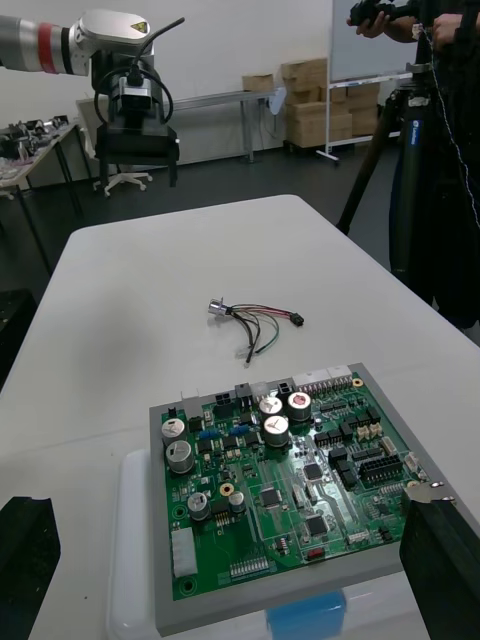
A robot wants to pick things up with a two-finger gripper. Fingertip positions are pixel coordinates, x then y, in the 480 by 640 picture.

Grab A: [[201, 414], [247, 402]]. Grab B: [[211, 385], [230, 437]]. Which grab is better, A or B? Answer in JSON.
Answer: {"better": "B", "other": "blocked"}

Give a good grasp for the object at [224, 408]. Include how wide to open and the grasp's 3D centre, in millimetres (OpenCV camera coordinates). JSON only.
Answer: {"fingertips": [[219, 386], [228, 433]], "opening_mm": 52, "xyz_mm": [-9, 71, 320]}

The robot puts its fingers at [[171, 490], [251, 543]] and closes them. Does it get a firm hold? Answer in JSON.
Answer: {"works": true}

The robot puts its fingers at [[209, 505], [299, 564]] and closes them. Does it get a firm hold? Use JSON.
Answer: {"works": false, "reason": "finger_hits_object"}

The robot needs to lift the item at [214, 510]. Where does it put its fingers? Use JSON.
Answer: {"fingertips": [[155, 512], [279, 503]]}

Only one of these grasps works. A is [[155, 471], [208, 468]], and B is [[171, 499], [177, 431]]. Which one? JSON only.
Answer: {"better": "A", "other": "blocked"}

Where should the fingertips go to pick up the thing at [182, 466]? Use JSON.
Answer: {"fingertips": [[155, 471], [208, 452]]}

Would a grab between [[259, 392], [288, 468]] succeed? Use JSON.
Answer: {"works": true}

